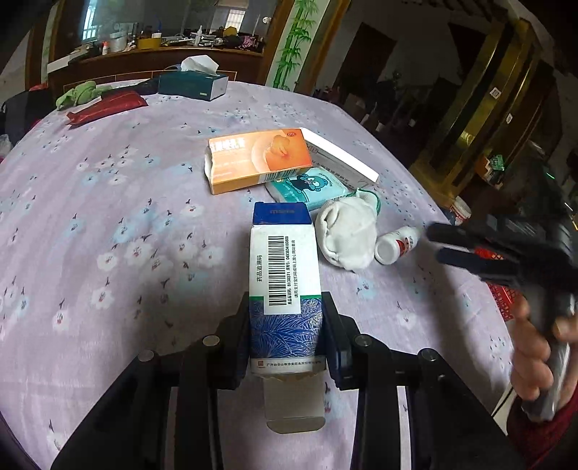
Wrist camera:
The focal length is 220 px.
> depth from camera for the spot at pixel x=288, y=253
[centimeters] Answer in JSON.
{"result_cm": 11.3}
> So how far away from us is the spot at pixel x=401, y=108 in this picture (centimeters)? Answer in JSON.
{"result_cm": 253.0}
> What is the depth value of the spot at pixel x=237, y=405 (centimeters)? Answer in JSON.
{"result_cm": 10.4}
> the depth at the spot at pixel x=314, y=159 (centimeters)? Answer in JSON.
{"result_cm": 26.3}
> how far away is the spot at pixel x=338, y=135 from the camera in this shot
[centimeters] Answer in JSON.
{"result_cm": 44.4}
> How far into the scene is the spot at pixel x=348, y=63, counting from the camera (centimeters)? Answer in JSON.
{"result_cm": 343.2}
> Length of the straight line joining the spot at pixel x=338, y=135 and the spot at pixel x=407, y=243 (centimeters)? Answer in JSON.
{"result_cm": 33.0}
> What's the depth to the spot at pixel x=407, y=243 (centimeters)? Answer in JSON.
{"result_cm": 21.2}
